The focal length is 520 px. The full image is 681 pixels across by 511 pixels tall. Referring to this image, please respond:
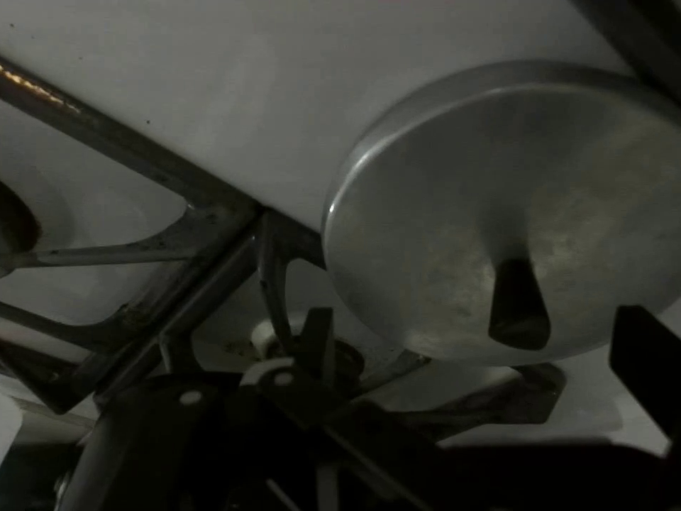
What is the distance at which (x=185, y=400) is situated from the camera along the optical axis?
10.7 cm

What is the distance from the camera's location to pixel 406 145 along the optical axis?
0.171m

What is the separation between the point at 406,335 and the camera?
0.251m

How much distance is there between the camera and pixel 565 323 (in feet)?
0.747

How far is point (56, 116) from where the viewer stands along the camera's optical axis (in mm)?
202

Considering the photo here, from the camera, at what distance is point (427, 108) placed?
16.6 centimetres

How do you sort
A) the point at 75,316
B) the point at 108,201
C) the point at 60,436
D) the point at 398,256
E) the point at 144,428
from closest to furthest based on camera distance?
the point at 144,428 → the point at 398,256 → the point at 108,201 → the point at 75,316 → the point at 60,436

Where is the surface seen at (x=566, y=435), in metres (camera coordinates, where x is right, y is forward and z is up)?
(0.173, 0.385, -0.138)

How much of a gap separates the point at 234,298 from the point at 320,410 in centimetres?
20.5

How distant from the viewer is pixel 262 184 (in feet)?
0.736

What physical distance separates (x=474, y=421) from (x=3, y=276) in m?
0.297

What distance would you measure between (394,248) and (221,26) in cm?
9.9

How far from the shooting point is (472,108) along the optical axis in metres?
0.160

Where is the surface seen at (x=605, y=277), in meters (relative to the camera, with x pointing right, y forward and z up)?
(0.108, 0.204, -0.009)

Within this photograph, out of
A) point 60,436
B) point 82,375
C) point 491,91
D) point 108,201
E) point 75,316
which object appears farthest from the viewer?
point 60,436

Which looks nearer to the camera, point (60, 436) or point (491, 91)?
point (491, 91)

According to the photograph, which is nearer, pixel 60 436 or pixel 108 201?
pixel 108 201

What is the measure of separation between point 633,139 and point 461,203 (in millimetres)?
59

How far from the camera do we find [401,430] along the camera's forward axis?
0.090 metres

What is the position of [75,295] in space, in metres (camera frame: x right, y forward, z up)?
(-0.150, 0.308, -0.023)

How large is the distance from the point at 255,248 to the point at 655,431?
1.029 feet

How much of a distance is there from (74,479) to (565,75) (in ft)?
0.979

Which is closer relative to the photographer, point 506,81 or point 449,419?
point 506,81
